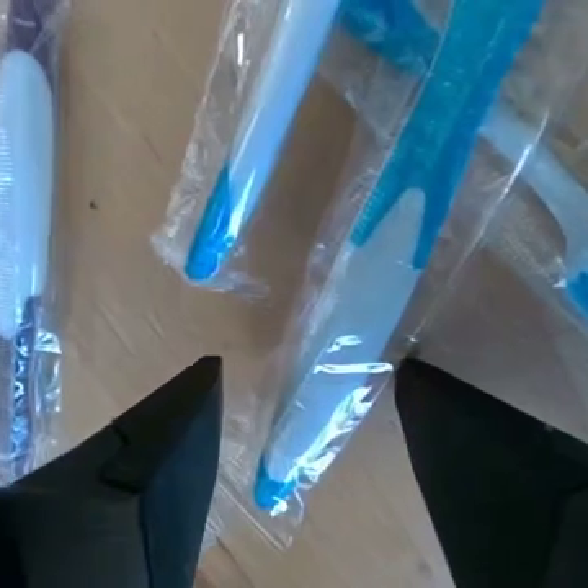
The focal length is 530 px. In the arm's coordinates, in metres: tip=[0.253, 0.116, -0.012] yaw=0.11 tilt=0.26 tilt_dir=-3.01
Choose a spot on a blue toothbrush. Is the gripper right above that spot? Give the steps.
Blue toothbrush: pixel (378, 311)
Where the gripper would land: (319, 381)
Gap right in the picture ≈ 0.011 m
Gap up in the picture ≈ 0.020 m
Picture right, in the arm's axes = (cos(yaw), sin(yaw)) = (cos(0.11), sin(0.11)) = (0.994, 0.110)
Picture up, in the arm's axes = (-sin(yaw), cos(yaw)) = (-0.110, 0.994)
Move = gap right × picture right + gap up × picture up = 0.011 × (0.994, 0.110) + 0.020 × (-0.110, 0.994) = (0.009, 0.021) m
Target = tip + move = (0.253, 0.116) + (0.009, 0.021) = (0.262, 0.137) m
Distance to move = √(0.009² + 0.021²) = 0.023 m
Lined up (within 0.02 m)? 0.023 ≥ 0.02, so no
